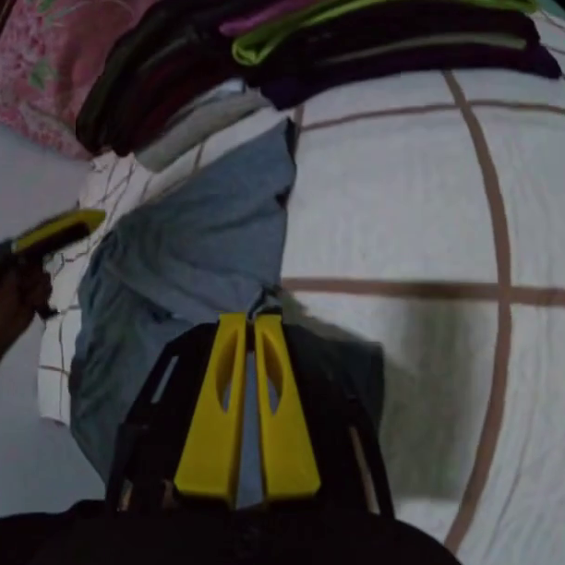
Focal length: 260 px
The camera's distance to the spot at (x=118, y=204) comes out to 71cm.
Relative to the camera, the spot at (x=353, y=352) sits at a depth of 21cm.
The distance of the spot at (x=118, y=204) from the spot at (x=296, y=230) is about 70cm.
